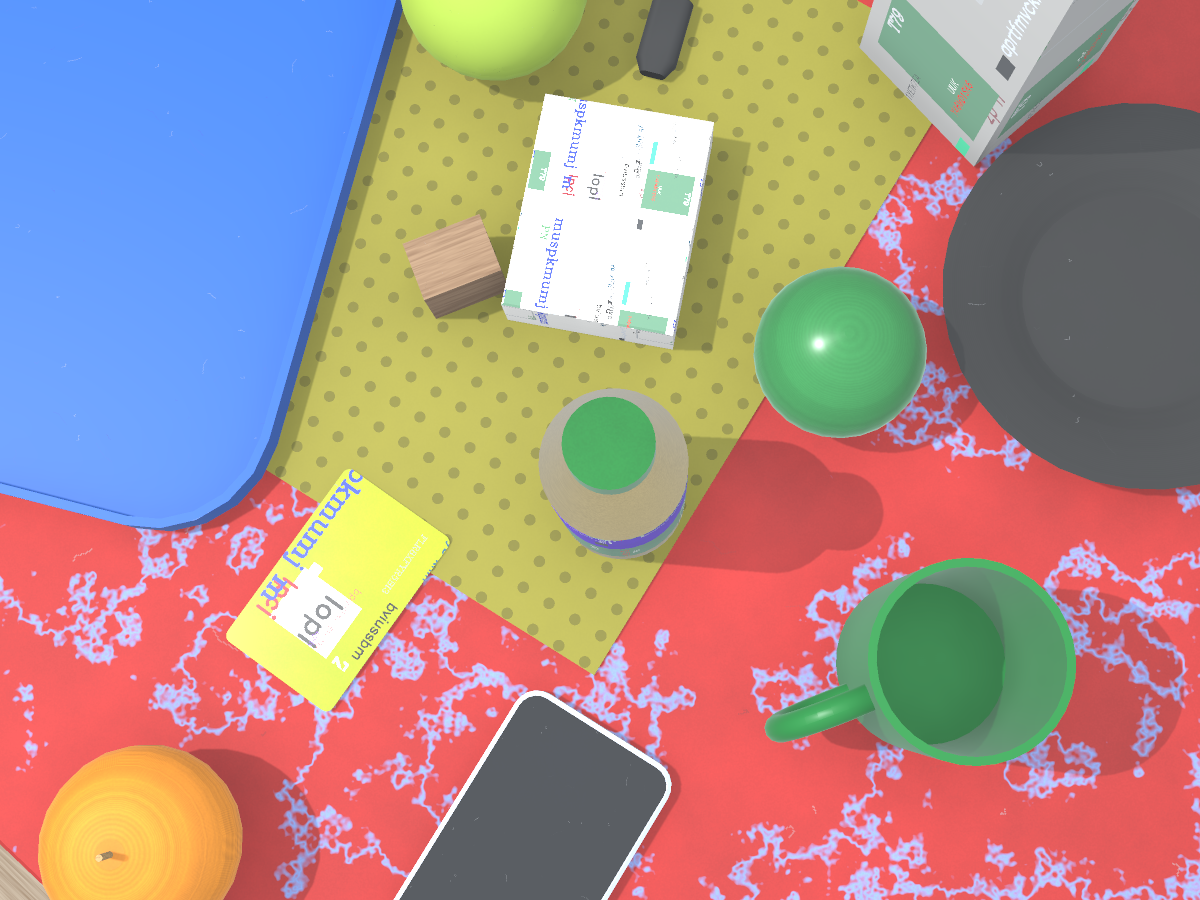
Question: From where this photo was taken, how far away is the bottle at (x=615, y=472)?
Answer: 0.477 m

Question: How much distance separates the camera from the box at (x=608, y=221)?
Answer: 0.607 m

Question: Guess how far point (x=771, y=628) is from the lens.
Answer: 0.608 m

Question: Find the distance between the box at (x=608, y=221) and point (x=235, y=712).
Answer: 0.250 m

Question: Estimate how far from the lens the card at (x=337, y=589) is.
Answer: 0.616 m

